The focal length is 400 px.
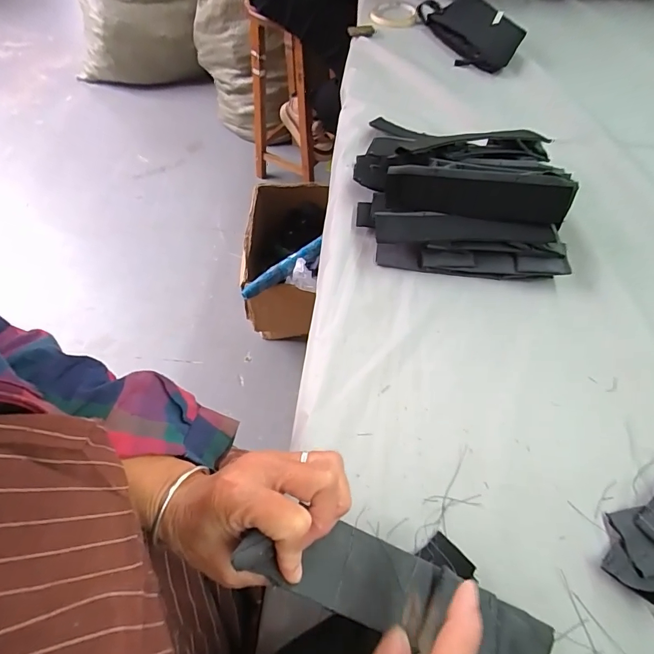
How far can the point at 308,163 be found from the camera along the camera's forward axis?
1.57 metres

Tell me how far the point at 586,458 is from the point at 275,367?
95.6cm

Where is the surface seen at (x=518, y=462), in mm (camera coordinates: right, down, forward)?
(161, 113, 334)

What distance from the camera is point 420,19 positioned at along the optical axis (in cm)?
78.0

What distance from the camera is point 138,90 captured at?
2035mm

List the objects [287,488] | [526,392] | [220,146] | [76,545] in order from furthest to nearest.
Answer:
[220,146]
[526,392]
[287,488]
[76,545]

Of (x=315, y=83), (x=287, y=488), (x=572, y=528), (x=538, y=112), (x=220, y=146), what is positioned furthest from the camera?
(x=220, y=146)

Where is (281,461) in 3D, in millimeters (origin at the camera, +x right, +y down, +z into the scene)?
(-27, 79, 235)

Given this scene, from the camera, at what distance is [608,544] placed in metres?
0.30

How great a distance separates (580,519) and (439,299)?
0.22m

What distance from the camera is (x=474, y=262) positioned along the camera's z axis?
1.420ft

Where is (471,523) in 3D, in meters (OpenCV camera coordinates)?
(0.112, 0.152, 0.310)

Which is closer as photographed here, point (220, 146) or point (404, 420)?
point (404, 420)

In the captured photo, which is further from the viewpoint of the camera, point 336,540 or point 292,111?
point 292,111

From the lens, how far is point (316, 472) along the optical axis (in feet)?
0.74

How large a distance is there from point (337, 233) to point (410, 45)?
51.3cm

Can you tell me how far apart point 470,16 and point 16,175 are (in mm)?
1974

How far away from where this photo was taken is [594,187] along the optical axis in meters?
0.48

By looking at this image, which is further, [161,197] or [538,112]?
[161,197]

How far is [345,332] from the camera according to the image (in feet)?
1.30

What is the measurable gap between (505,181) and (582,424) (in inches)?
9.71

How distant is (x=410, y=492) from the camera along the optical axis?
321 mm

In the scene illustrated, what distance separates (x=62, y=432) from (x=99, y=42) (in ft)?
8.12
